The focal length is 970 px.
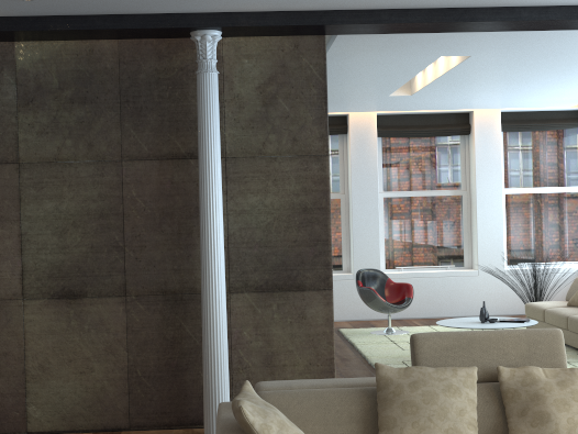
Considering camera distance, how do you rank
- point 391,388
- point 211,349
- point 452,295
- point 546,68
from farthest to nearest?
1. point 452,295
2. point 546,68
3. point 211,349
4. point 391,388

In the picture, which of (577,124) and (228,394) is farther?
(577,124)

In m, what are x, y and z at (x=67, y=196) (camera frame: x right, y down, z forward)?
(-1.63, -0.15, 7.16)

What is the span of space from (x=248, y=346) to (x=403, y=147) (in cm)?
781

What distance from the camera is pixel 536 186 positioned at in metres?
14.6

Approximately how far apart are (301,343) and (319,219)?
936mm

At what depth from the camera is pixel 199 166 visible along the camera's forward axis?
22.9 ft

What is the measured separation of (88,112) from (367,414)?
3485mm

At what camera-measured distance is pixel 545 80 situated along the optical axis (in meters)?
11.1

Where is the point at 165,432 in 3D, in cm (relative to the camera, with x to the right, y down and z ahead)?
(-91, 158, 713)

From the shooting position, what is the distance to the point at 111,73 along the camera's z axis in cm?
718

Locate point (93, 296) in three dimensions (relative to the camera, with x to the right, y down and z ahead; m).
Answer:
(-1.44, 0.58, 7.18)

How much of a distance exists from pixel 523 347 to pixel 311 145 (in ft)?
9.11

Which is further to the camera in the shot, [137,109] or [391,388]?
[137,109]

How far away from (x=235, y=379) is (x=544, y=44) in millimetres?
4025

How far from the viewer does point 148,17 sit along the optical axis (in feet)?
22.2

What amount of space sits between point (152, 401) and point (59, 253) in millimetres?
1293

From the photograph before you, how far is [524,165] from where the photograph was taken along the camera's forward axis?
14632mm

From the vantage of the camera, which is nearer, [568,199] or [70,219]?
[70,219]

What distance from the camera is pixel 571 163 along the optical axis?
14.7 metres

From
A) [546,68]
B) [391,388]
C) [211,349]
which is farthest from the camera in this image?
[546,68]

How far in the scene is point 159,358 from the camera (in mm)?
7205

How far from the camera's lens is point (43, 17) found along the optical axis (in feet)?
22.1
